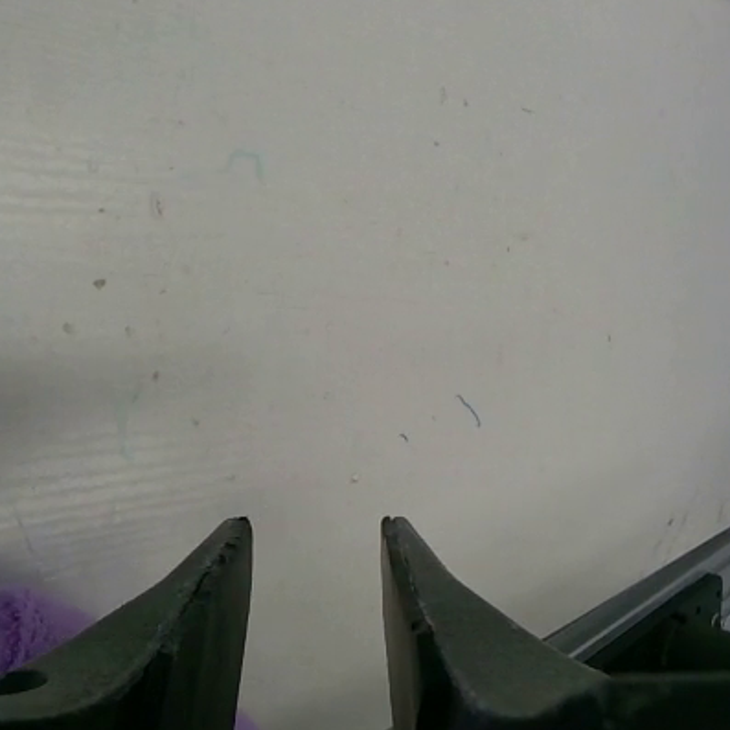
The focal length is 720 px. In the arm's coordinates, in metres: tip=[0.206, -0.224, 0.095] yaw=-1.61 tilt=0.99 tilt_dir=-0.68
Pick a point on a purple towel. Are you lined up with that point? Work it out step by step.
Purple towel: pixel (8, 627)
Where the gripper would land if lowered straight down: (124, 467)
Offset right in the image ≈ -0.039 m
Offset up in the image ≈ -0.035 m
Image right, in the arm's axes = (cos(yaw), sin(yaw)) = (cos(-1.61), sin(-1.61)) = (-0.039, -0.999)
Image up, in the arm's axes = (-sin(yaw), cos(yaw)) = (0.999, -0.039)
Move = offset right · image right + offset up · image up = -0.039 · (-0.039, -0.999) + (-0.035) · (0.999, -0.039) = (-0.033, 0.040) m
New position = tip + move = (0.206, -0.224) + (-0.033, 0.040) = (0.173, -0.184) m
Distance to move = √((-0.033)² + 0.040²) = 0.052 m
Lined up (within 0.02 m)? 0.052 ≥ 0.02, so no
